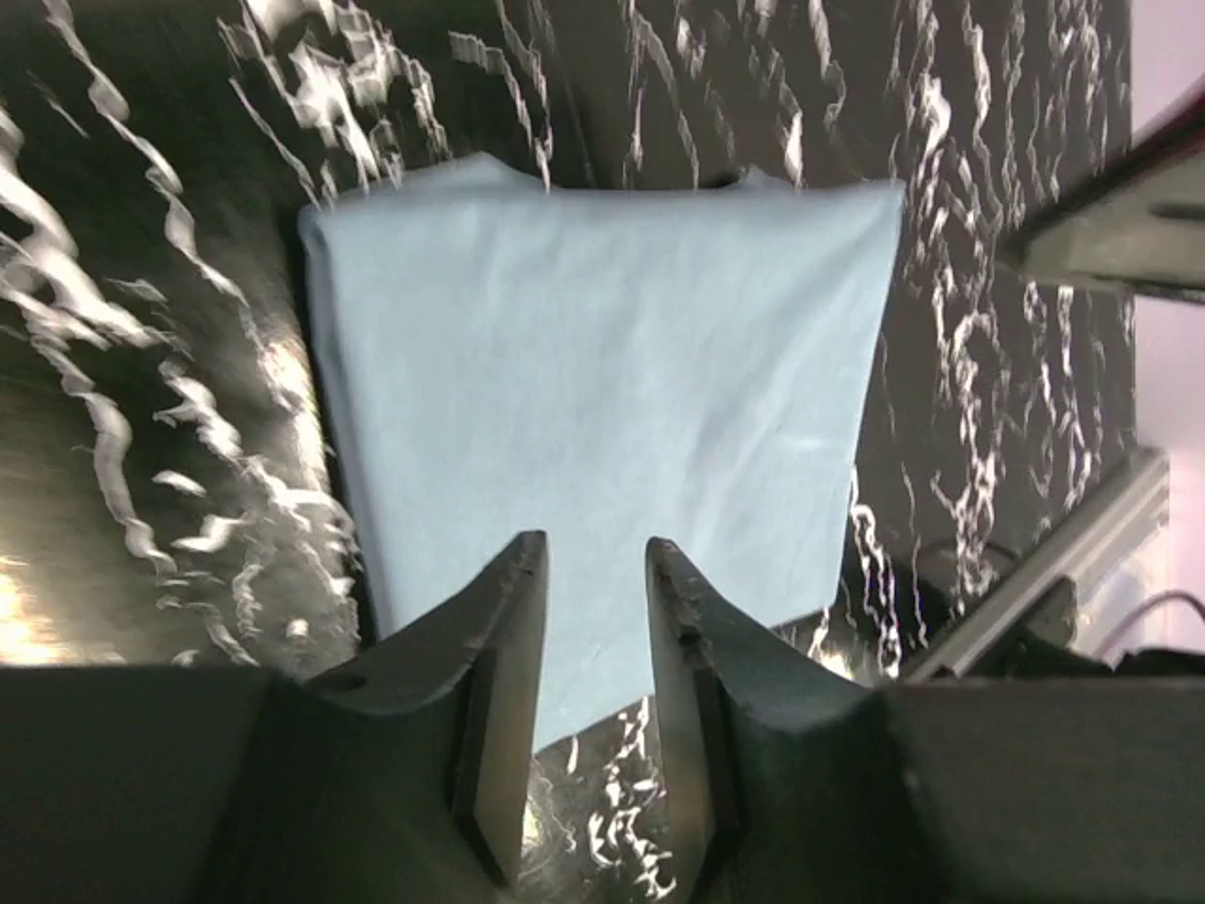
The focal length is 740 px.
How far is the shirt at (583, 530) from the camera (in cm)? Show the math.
Physical size ≈ 22.6 cm
Opposite edges: (572, 733), (603, 192)
Apparent size = √((603 − 572)² + (733 − 192)²) = 542 px
Depth = focal length × physical size ÷ apparent size = 740 × 22.6 ÷ 542 = 30.9 cm
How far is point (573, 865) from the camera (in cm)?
37.1
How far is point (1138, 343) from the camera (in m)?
0.648
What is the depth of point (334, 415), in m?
0.261
